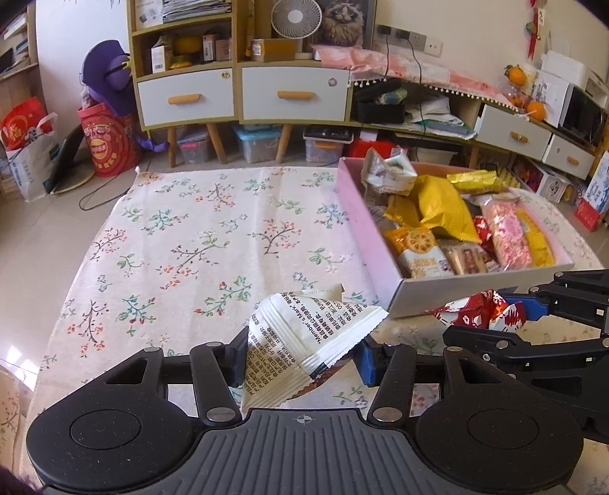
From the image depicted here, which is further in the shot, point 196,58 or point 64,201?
point 64,201

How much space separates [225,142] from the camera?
104.2cm

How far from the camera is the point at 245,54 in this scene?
0.79m

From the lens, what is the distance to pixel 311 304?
125 mm

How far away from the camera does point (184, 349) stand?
0.20 meters

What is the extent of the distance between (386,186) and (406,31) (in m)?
1.11

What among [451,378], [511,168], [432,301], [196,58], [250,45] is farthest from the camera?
[511,168]

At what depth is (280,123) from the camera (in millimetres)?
936

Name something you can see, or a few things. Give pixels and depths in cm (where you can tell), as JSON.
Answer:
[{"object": "desk fan", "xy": [294, 16]}, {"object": "cabinet", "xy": [247, 95], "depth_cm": 84.1}, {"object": "white pack", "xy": [304, 342], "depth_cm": 11.9}]

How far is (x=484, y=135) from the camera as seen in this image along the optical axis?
925 mm

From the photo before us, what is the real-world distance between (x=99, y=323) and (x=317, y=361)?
20.9cm

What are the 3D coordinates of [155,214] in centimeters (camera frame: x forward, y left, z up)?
(31.1, 18.3, 6.0)

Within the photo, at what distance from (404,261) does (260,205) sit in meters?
0.18

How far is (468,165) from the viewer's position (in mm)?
1138

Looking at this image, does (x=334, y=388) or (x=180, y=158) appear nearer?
(x=334, y=388)

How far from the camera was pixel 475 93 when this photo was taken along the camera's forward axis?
2.684 ft

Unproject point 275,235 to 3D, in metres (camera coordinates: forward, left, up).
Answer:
(0.292, 0.031, 0.029)

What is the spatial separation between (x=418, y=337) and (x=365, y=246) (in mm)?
95
